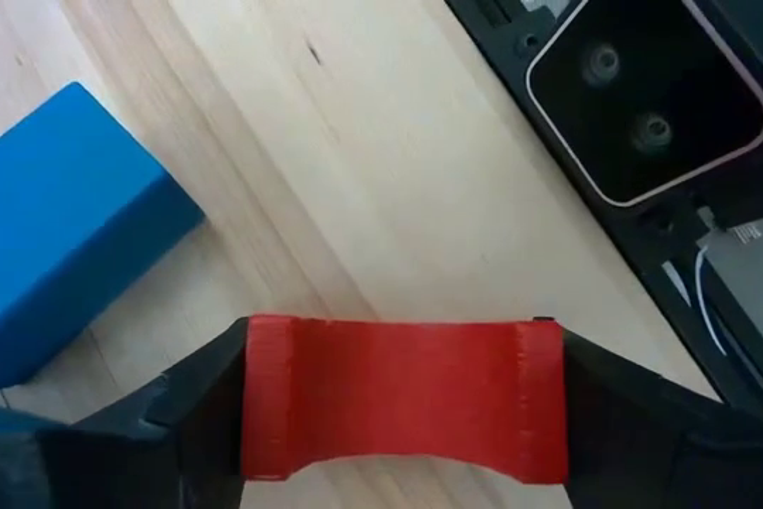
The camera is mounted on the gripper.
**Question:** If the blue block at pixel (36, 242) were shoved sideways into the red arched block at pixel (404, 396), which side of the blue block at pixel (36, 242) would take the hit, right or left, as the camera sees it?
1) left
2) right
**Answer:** 2

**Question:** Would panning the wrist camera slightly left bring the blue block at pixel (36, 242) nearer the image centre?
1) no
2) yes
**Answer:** 2

